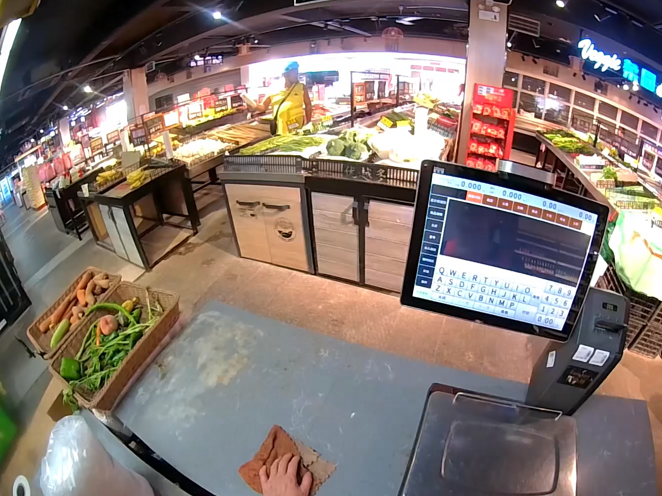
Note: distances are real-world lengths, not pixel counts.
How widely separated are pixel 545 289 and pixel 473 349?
4.386 feet

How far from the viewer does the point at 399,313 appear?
185.3 cm

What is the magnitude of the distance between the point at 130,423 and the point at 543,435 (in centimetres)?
100.7

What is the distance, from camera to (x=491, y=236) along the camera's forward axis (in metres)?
0.972

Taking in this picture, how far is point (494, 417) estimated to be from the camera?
1.624 ft

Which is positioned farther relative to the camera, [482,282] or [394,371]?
[394,371]

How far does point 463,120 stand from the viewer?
3.056 meters

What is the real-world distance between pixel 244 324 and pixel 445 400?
2.073 feet

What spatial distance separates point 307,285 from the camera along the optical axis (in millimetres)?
2147

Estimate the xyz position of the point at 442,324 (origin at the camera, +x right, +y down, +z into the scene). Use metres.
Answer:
(0.693, 0.472, 1.774)

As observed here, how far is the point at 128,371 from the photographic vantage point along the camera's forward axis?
2.230 ft

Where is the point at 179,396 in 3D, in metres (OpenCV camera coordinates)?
(-0.413, 0.375, 0.672)

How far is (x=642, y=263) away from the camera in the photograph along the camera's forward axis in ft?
3.186

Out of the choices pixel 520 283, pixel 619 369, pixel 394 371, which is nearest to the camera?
pixel 520 283

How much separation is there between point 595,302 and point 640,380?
1620 mm

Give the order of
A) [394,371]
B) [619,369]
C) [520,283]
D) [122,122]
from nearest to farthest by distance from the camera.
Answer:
1. [520,283]
2. [394,371]
3. [619,369]
4. [122,122]

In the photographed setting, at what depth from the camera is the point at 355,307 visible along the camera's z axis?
195.2cm

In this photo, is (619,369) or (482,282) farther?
(619,369)

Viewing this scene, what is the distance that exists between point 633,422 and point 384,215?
63.67 inches

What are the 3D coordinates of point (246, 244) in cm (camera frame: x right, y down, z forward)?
(-69.0, -3.5, 243.3)

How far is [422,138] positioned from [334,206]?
815mm

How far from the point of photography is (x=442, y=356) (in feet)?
5.134
